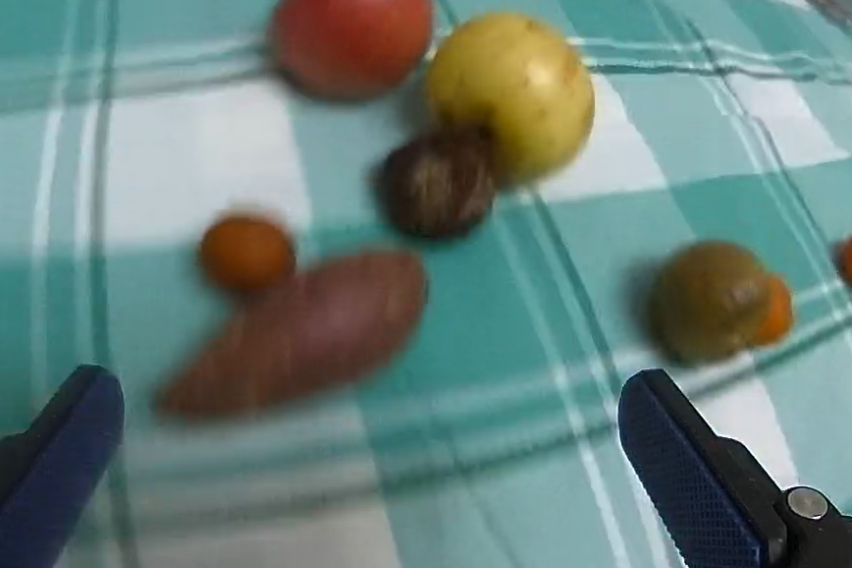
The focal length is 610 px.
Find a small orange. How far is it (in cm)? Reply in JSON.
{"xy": [245, 251], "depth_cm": 18.5}
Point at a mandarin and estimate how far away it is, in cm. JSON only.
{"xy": [772, 311], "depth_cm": 20.7}
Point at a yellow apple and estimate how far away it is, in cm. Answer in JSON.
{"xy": [513, 93], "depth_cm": 20.8}
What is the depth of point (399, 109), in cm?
26.4
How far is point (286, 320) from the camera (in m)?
0.166
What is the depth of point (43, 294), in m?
0.189
